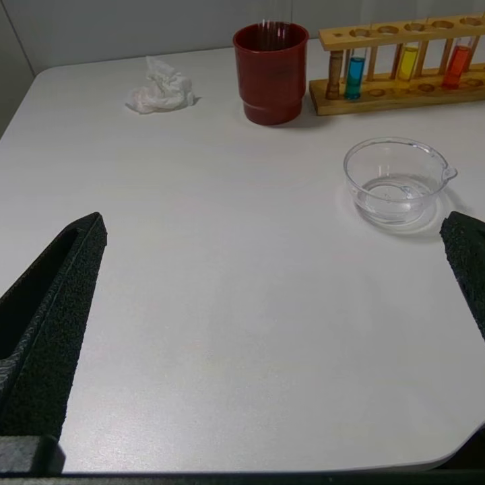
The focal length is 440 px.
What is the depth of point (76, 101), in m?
0.583
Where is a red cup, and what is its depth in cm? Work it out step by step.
Pixel: (271, 69)
Edges: (238, 75), (304, 73)
Size in the image = sqrt((304 - 238)**2 + (75 - 73)**2) = 66 px
Physical size ~ 7.2 cm
Depth = focal length * physical size / size in the image = 440 * 7.2 / 66 = 48.0 cm
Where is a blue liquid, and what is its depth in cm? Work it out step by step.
Pixel: (358, 61)
Edges: (351, 99), (357, 57)
Size in the image = sqrt((357 - 351)**2 + (99 - 57)**2) = 42 px
Physical size ~ 4.5 cm
Depth = focal length * physical size / size in the image = 440 * 4.5 / 42 = 47.1 cm
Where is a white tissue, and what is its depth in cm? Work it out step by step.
Pixel: (163, 96)
Edges: (155, 111), (175, 69)
Size in the image = sqrt((175 - 155)**2 + (111 - 69)**2) = 47 px
Physical size ~ 5.9 cm
Depth = focal length * physical size / size in the image = 440 * 5.9 / 47 = 55.2 cm
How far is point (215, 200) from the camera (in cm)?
42.0
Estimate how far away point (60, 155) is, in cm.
49.9
